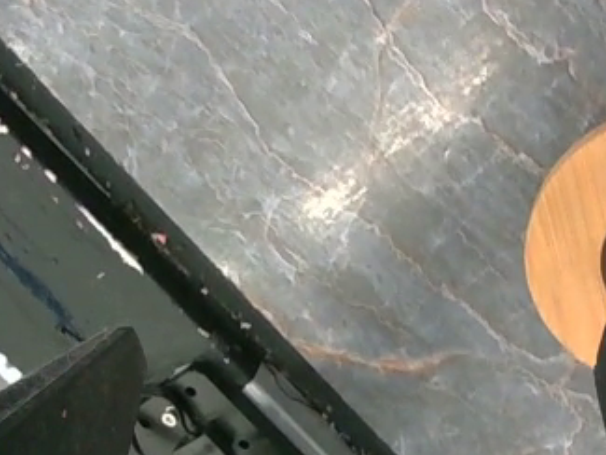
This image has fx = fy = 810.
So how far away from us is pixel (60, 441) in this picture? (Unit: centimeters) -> Approximately 11.4 cm.
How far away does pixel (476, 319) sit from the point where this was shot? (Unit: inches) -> The camera is 14.2 in from pixel (476, 319).
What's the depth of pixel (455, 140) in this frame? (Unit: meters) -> Somewhere near 0.327 m.
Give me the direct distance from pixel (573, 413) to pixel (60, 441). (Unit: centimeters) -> I'd say 30.4 cm.
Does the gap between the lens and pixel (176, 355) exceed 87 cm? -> No.
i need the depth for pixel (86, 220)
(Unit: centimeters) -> The camera is 40.4 cm from pixel (86, 220).
